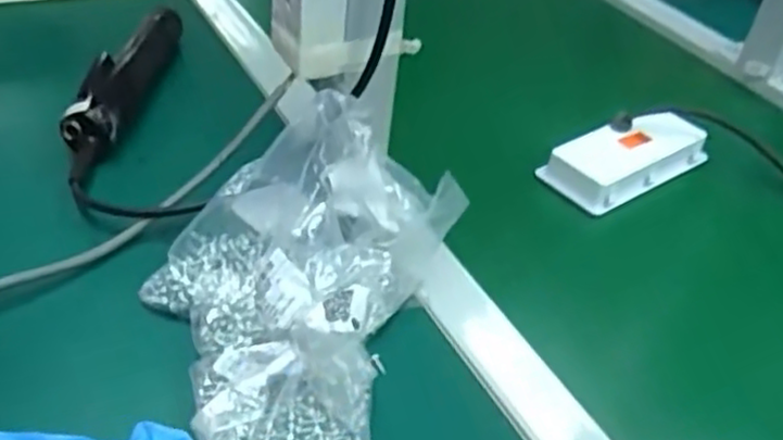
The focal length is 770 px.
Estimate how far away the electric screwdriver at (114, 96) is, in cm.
61.1
